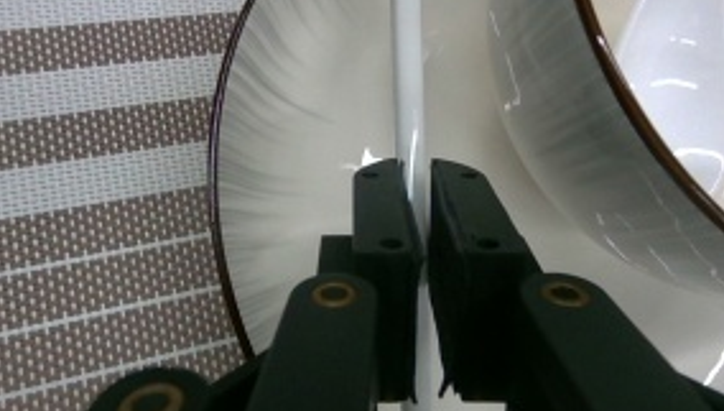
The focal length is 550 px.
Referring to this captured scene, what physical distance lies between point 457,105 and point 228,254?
0.252 ft

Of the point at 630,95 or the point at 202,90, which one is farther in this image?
the point at 202,90

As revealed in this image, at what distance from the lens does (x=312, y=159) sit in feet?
0.440

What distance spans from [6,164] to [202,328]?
5.8 centimetres

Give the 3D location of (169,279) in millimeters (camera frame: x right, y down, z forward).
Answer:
(-45, 17, 131)

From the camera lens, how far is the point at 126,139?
0.133m

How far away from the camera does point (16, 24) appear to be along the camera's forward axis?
13.1 cm

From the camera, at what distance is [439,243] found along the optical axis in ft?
0.295

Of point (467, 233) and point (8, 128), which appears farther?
point (8, 128)

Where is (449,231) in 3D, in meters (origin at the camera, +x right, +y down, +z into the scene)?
(0.013, 0.004, 0.083)

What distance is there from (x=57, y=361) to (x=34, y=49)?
7.3cm

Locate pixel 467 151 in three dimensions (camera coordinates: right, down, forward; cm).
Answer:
(2.8, -1.4, 14.7)

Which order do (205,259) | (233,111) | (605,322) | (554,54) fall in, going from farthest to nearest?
(205,259) → (233,111) → (554,54) → (605,322)

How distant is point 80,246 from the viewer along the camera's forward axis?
0.127 meters

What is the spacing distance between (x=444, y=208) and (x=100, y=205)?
85 millimetres

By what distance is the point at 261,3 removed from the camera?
11.5 cm

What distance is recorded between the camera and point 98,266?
12.7 cm

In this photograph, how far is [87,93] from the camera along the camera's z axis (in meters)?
0.132

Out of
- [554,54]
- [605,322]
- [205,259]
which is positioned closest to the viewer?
[605,322]

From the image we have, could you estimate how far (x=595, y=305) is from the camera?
69 mm

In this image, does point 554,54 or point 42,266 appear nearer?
point 554,54
